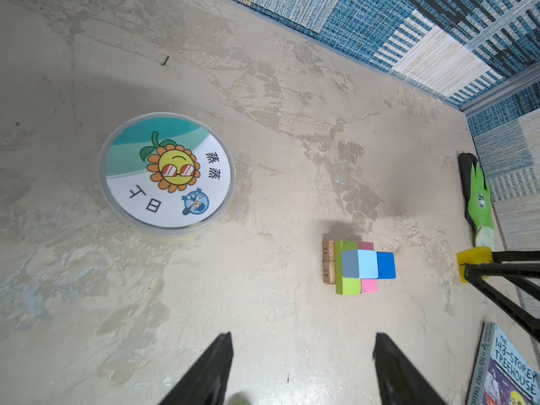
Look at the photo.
Prompt: To separate the light-blue cube @ <358, 260> from the yellow block @ <477, 255> by inserting the gripper between them, on which side of the light-blue cube @ <358, 260> does it enter in the image, left or right?
Response: Right

Prompt: When passing the yellow block @ <477, 255> over to the dark-blue cube @ <385, 258>, does the object travel rightward in the photo?
Response: No

Prompt: Moving sideways, through which edge could the light-blue cube @ <358, 260> leave the frame after the shorter trip: right or left?
Response: Right

Prompt: Starting from the middle of the photo, should the arm slide right or left to avoid the dark-blue cube @ <385, 258>?
Response: Left

